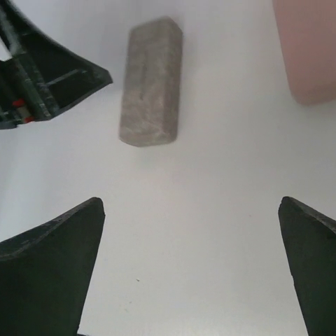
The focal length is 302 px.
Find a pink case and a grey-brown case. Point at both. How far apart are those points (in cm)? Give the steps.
Pink case: pixel (318, 45), depth: about 28.1 cm
Grey-brown case: pixel (150, 84), depth: about 35.9 cm
Gap across the image: about 17.0 cm
Depth gap = 35.9 - 28.1 = 7.8 cm
Total distance = sqrt(gap across the image^2 + depth gap^2) = sqrt(17.0^2 + 7.8^2) = 18.7 cm
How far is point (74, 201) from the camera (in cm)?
42.3
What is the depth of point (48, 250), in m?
0.09
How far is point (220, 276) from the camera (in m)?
0.30
